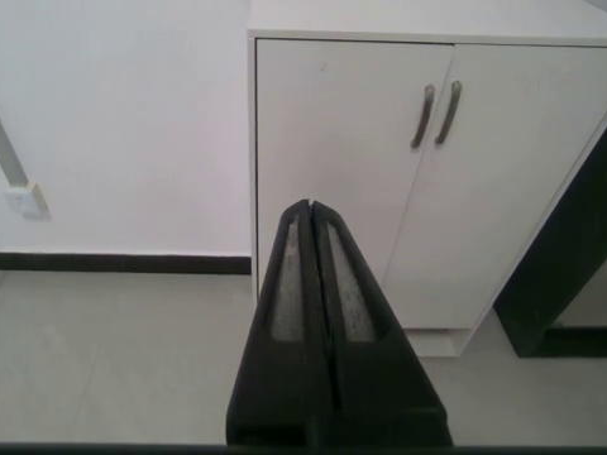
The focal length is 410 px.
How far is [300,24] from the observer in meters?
0.530

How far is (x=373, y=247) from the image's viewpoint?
31.93 inches

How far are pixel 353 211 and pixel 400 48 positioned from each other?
0.921 ft

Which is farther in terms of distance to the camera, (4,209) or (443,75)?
(4,209)

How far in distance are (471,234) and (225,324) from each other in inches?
26.85

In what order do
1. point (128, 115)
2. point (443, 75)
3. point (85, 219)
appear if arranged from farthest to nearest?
point (85, 219) > point (128, 115) > point (443, 75)

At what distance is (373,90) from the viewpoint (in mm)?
587

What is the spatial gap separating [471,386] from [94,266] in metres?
1.111

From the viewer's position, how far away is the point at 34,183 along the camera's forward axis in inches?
39.74

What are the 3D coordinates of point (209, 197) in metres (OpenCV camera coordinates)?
(-0.248, -0.078, 1.078)

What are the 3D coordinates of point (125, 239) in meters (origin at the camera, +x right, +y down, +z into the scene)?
(-0.511, 0.034, 1.162)

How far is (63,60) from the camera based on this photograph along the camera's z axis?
0.818 meters

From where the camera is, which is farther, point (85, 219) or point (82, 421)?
point (85, 219)

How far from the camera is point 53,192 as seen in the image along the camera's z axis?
103.5 centimetres

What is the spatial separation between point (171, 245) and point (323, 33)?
2.732 ft

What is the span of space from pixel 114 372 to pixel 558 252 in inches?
43.99

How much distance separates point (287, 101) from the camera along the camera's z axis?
583 mm

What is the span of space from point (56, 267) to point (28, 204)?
25.9 cm

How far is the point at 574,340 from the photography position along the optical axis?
3.923ft

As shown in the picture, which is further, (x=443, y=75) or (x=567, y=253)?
(x=567, y=253)

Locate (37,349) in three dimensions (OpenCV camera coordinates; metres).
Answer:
(-0.703, 0.322, 1.044)

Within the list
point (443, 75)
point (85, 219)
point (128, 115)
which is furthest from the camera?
point (85, 219)

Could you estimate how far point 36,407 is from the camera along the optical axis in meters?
0.943
